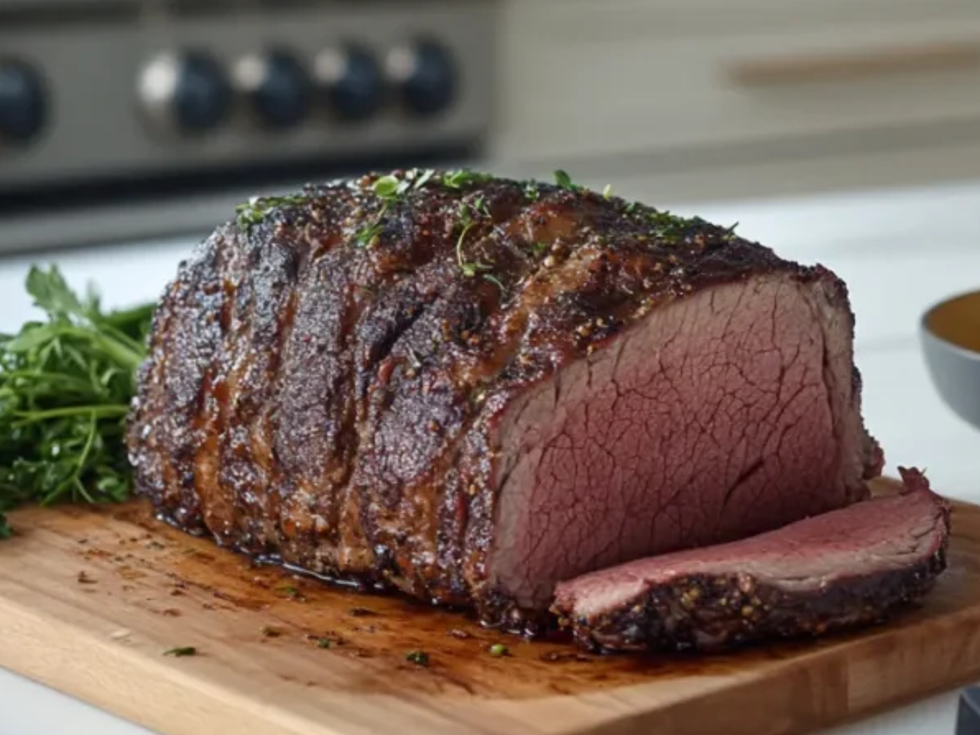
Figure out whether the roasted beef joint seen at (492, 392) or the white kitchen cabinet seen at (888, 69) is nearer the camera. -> The roasted beef joint.
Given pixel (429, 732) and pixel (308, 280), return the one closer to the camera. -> Pixel (429, 732).
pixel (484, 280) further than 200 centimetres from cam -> No.
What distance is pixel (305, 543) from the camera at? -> 114.2 centimetres.
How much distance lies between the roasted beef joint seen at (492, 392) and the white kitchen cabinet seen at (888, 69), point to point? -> 153.4 centimetres.
